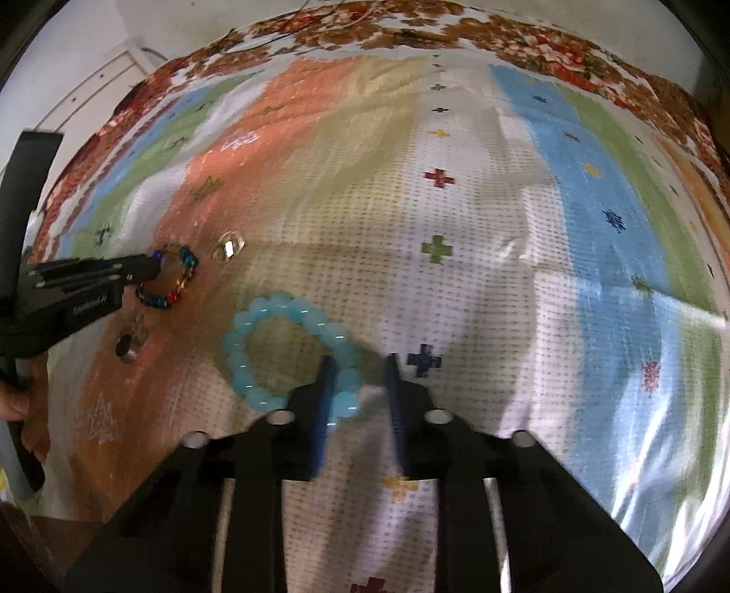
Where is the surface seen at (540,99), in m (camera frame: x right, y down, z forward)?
(0.226, -0.255, 0.235)

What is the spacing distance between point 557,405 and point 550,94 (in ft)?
1.33

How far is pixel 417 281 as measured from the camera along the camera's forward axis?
0.13 m

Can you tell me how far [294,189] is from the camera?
0.18 m

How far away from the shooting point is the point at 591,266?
12.4 centimetres

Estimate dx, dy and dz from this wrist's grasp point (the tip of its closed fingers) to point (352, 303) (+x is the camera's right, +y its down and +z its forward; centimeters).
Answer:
(-0.6, -3.5, 0.4)

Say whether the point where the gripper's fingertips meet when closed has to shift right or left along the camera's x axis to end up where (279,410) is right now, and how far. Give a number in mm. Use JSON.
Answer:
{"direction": "left", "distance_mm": 27}

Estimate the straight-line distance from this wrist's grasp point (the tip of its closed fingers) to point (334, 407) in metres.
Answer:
0.02

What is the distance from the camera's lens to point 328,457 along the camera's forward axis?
104 mm

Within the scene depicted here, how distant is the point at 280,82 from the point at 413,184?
0.985 feet

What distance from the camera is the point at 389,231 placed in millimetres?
148

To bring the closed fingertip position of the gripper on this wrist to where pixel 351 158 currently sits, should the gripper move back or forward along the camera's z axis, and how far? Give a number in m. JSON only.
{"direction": "forward", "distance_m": 0.056}

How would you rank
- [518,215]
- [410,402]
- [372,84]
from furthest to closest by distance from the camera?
[372,84], [518,215], [410,402]

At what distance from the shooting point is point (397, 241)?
0.14m

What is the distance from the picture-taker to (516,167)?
0.532 feet

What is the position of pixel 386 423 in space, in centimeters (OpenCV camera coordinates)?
(0.9, 5.1, 10.7)

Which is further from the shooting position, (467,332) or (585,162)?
(585,162)

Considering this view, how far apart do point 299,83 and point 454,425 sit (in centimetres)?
38.9

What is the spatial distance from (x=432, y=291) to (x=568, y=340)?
0.07 meters

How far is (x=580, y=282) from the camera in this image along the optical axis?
12.1 centimetres

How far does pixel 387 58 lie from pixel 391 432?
45.9 cm

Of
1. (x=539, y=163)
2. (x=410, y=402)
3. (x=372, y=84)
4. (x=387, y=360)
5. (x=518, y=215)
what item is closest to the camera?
(x=410, y=402)

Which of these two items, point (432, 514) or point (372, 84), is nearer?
point (432, 514)

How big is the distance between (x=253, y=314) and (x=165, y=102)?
26.35 inches

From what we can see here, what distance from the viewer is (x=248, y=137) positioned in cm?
22.6

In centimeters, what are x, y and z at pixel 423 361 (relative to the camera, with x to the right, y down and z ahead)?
(2.6, 2.7, 11.7)

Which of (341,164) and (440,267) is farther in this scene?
(341,164)
